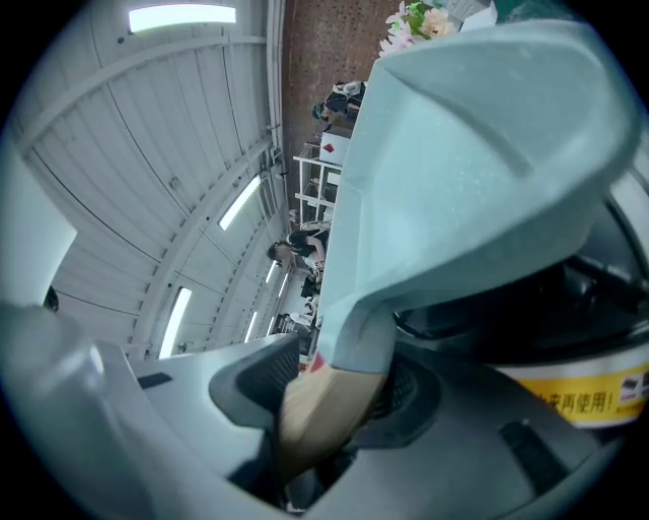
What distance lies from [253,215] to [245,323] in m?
3.23

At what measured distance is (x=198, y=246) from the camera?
6.789ft

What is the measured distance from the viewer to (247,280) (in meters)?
4.11

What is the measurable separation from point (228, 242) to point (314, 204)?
2.12 m

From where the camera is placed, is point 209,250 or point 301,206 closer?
point 209,250

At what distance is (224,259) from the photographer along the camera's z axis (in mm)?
2905

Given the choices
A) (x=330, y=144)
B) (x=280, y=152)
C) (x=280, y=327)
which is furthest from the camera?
(x=280, y=327)

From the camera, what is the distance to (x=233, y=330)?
381.3cm

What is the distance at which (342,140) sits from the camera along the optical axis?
83.04 inches

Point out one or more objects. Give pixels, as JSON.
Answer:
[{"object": "pan", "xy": [477, 152]}]

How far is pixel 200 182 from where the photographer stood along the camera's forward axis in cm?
170.1

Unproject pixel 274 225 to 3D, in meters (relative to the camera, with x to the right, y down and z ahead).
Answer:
(-1.689, -1.104, 4.642)

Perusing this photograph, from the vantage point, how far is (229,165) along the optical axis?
2148 mm

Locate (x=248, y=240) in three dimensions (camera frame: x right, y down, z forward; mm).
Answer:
(-2070, -543, 3754)

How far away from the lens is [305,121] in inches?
93.36

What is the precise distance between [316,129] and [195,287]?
147.39 inches

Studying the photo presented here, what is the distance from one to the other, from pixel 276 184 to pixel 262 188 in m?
0.50

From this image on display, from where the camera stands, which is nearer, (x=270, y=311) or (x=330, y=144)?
(x=330, y=144)
